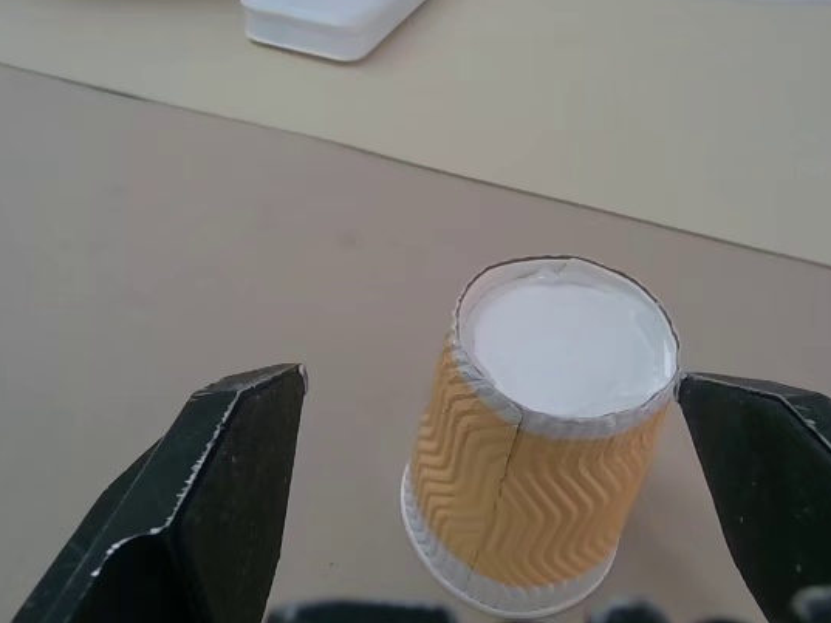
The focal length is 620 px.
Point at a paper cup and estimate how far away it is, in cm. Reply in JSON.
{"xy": [556, 371], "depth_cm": 13.7}
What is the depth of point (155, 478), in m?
0.062
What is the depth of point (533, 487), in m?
0.141
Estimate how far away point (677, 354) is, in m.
0.143
